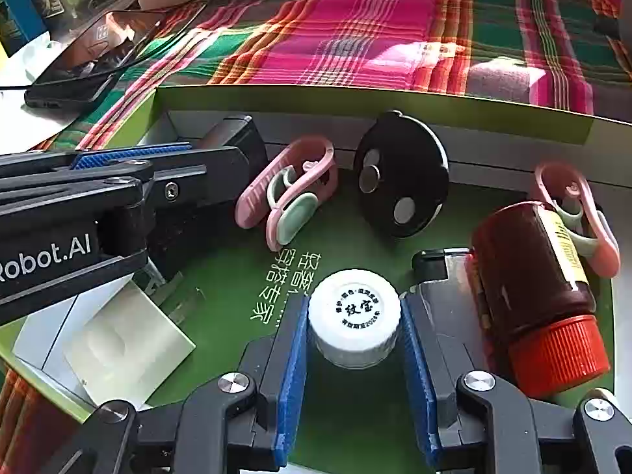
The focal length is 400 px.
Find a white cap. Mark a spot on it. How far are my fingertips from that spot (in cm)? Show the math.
Where the fingertips would meet: at (353, 315), depth ≈ 12.9 cm
White cap: at (354, 307), depth ≈ 11.2 cm
Ahead = object depth - fingertip depth = 11.2 - 12.9 = -1.7 cm
Right of the fingertips ≈ 0.0 cm
Down from the fingertips ≈ -0.7 cm
Total distance = √(ahead² + right² + down²) = √((-1.7)² + 0.0² + (-0.7)²) = 1.8 cm
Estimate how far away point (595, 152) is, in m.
0.14
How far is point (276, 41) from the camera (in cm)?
26.2
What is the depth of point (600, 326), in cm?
11.5
